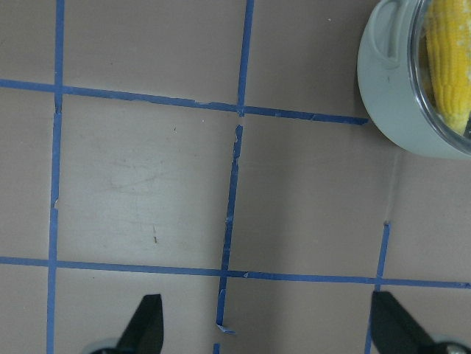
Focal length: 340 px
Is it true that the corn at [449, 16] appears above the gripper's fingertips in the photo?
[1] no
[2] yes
2
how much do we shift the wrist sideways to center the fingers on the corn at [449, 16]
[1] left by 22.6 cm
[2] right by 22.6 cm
2
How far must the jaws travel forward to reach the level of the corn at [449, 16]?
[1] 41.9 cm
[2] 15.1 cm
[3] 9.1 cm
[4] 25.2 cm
4
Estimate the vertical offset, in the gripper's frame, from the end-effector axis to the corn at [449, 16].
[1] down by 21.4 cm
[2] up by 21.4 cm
2
